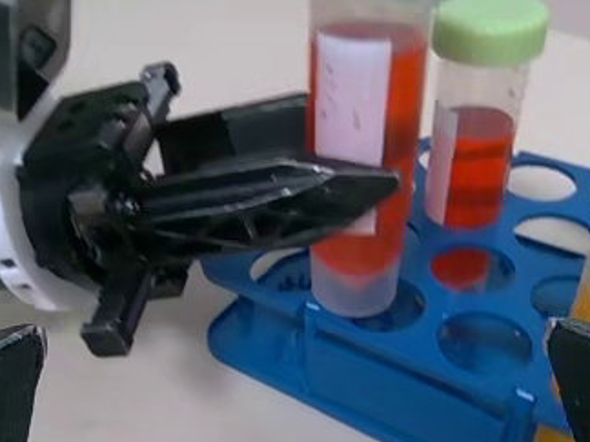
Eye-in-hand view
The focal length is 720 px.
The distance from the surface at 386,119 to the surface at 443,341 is 7 centimeters.
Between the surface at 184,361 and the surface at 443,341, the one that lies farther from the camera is the surface at 184,361.
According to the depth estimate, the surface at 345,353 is 22 centimeters from the camera.
